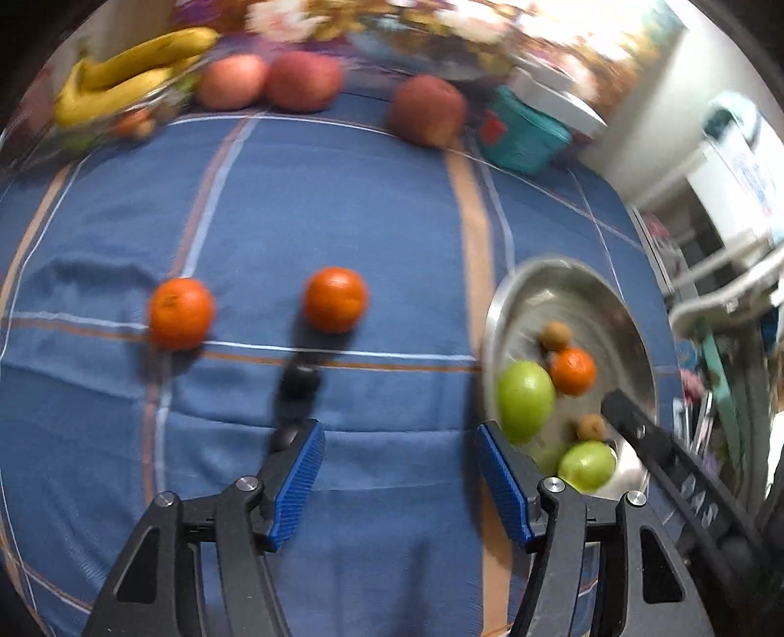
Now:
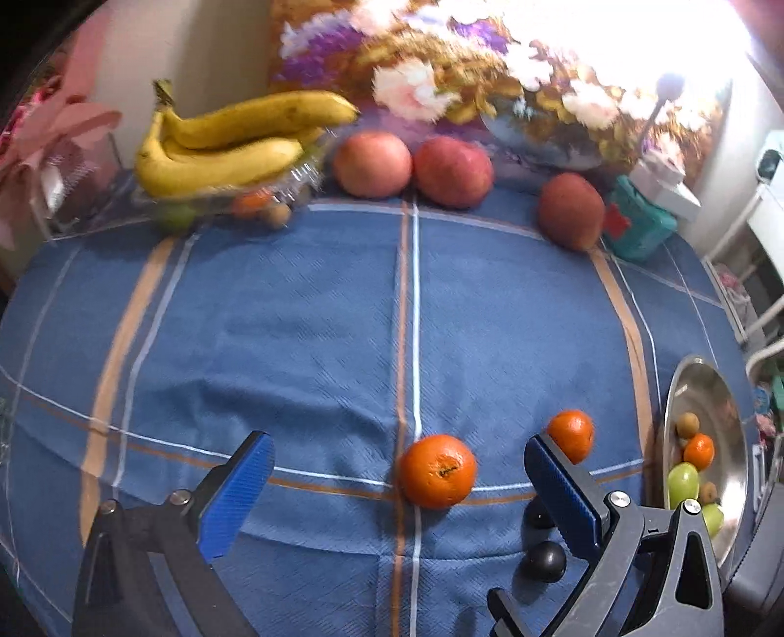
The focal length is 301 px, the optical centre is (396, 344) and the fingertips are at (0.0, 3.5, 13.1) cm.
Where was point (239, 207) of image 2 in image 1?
[117, 129]
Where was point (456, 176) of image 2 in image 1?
[297, 80]
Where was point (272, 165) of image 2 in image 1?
[141, 91]
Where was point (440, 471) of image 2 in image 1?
[164, 302]
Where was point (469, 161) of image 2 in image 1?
[311, 66]
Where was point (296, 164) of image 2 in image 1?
[159, 89]
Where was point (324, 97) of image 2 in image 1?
[192, 31]
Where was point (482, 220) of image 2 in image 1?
[324, 119]
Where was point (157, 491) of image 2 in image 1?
[20, 356]
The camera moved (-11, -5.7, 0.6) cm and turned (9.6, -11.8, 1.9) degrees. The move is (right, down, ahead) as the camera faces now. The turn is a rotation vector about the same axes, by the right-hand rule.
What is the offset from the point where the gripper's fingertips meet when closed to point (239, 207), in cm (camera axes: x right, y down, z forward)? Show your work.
In image 1: (117, 129)
Lens distortion: too large to triangulate
Estimated depth: about 21.2 cm
Right of the camera: about -13.3 cm
Down from the camera: about -11.6 cm
Offset = (right, down, depth) - fingertips = (-13.3, -11.6, 21.2) - (0.0, 3.5, 13.1) = (-13.3, -15.1, 8.1) cm
Between the fingers? no
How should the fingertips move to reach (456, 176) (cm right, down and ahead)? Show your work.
In image 1: (297, 80)
Lens distortion: too large to triangulate
Estimated depth: about 23.5 cm
Right of the camera: about 5.4 cm
Down from the camera: about -15.0 cm
Offset = (right, down, depth) - fingertips = (5.4, -15.0, 23.5) - (0.0, 3.5, 13.1) = (5.4, -18.5, 10.4) cm
Between the fingers? no
